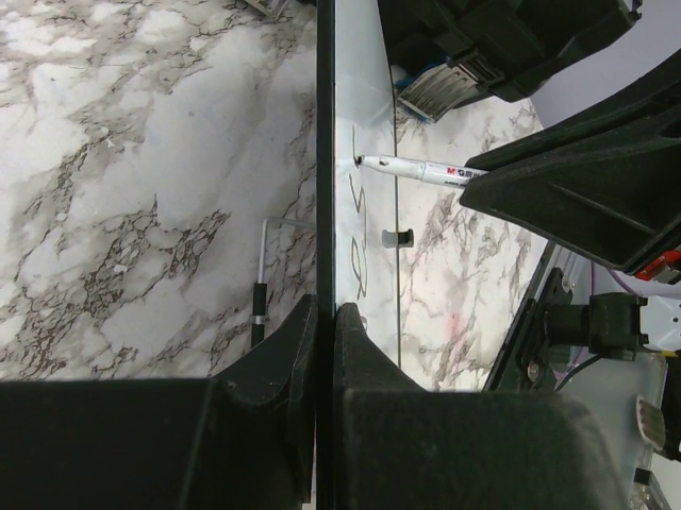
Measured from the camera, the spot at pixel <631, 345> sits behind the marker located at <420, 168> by 331 millimeters.
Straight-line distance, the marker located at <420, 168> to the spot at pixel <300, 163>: 214 millimeters.
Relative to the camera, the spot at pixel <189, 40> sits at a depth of 326 millimeters.
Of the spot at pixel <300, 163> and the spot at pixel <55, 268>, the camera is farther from the spot at pixel <300, 163>.
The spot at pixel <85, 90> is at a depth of 277 millimeters.
